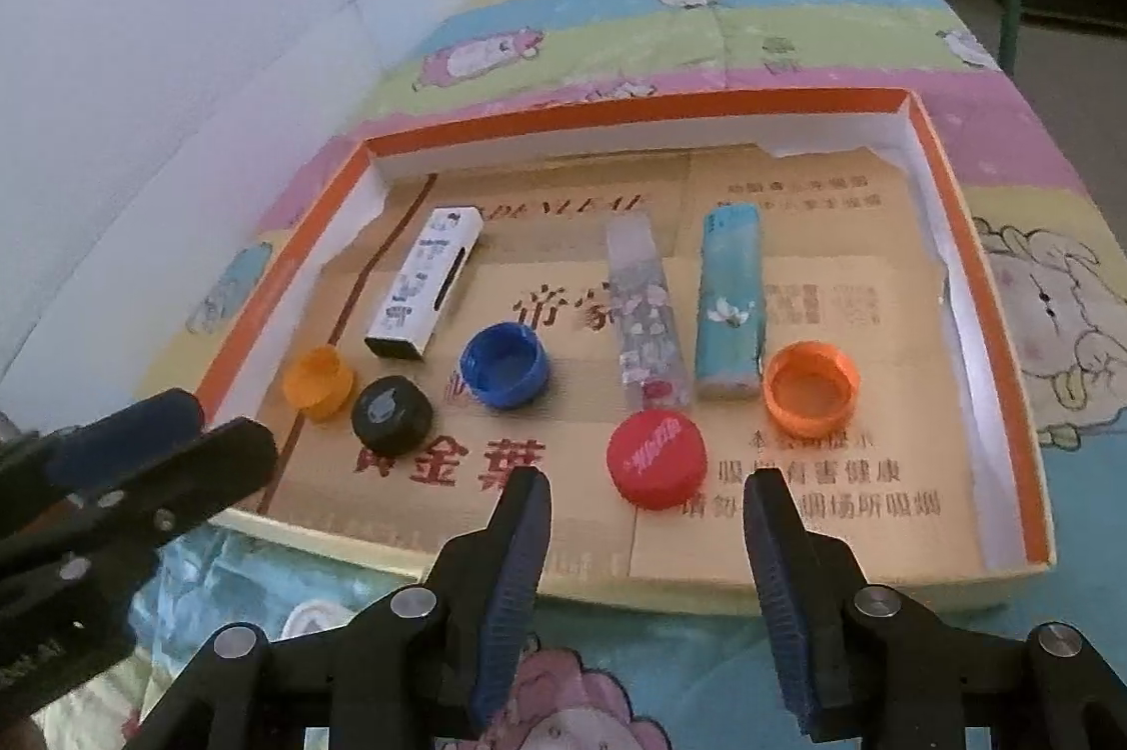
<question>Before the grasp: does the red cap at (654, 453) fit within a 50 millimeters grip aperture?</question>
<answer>yes</answer>
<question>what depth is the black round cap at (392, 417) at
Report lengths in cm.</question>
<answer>20 centimeters</answer>
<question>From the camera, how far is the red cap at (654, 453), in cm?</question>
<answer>18 centimeters</answer>
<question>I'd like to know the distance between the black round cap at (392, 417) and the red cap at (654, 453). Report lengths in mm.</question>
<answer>95 millimeters</answer>
